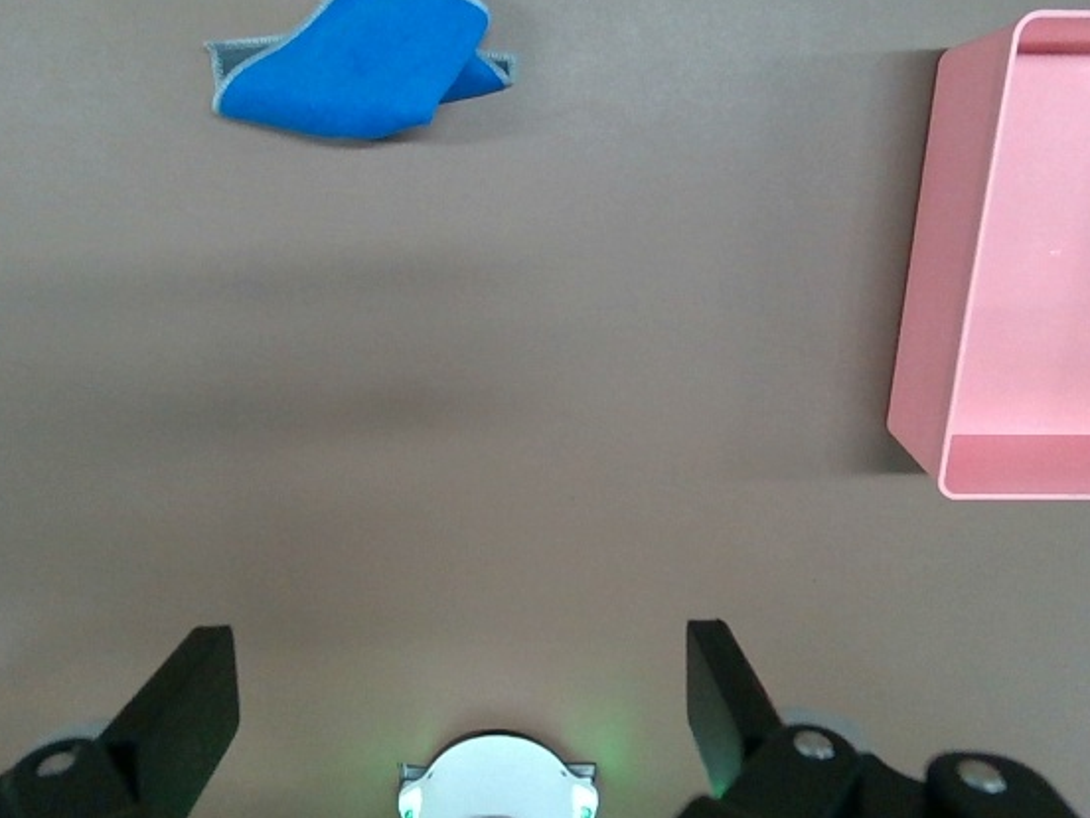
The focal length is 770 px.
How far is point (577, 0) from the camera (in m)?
0.547
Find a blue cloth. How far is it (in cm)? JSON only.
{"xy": [382, 54], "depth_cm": 51.8}
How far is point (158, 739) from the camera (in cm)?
11.6
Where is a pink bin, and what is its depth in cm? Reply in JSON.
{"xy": [1017, 376], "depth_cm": 61.6}
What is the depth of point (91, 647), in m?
0.690
